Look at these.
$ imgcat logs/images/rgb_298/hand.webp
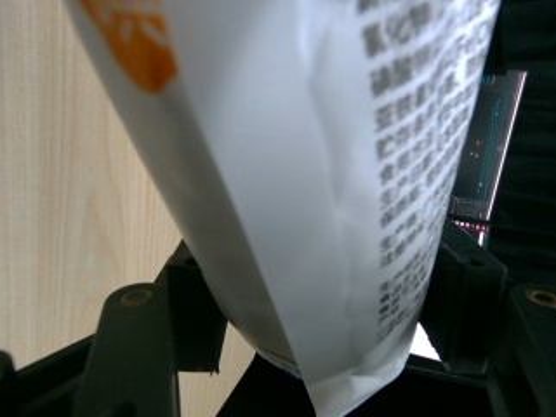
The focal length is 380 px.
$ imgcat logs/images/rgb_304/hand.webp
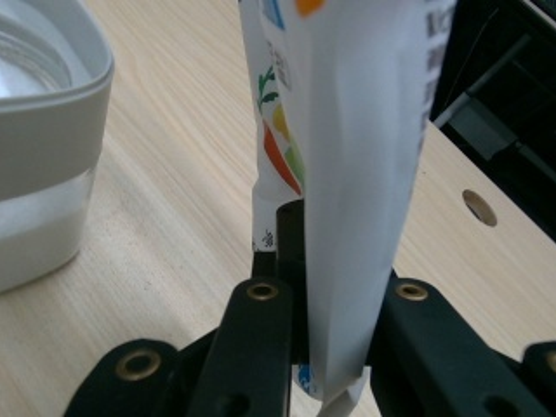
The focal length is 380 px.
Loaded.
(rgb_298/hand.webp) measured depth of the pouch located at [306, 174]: 48 mm
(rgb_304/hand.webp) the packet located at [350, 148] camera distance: 49 mm
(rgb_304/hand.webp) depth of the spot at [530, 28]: 1078 mm
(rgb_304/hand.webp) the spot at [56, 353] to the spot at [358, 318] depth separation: 85 mm
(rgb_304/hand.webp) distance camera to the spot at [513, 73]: 1365 mm
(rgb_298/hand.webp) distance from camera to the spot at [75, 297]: 206 mm
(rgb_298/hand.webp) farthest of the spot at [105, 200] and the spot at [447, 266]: the spot at [105, 200]
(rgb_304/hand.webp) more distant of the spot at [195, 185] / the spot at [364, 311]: the spot at [195, 185]
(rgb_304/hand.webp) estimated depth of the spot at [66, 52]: 128 mm
